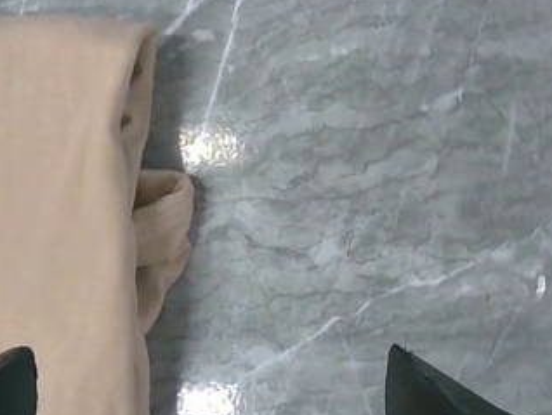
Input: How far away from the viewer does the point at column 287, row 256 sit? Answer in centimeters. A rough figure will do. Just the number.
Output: 30
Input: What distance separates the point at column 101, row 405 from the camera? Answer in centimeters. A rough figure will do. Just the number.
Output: 26
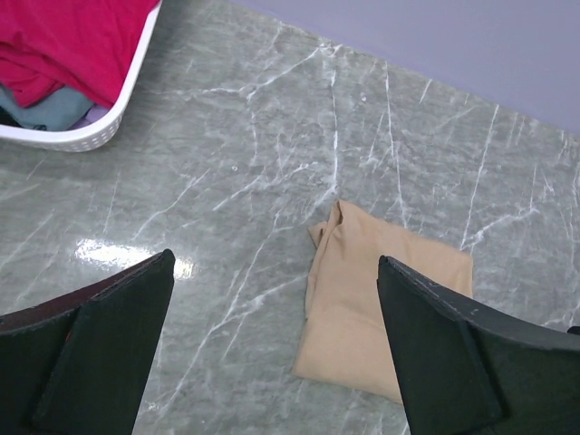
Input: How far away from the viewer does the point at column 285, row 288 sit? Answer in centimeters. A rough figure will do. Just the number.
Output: 47
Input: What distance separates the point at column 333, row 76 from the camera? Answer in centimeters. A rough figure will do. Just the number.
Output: 57
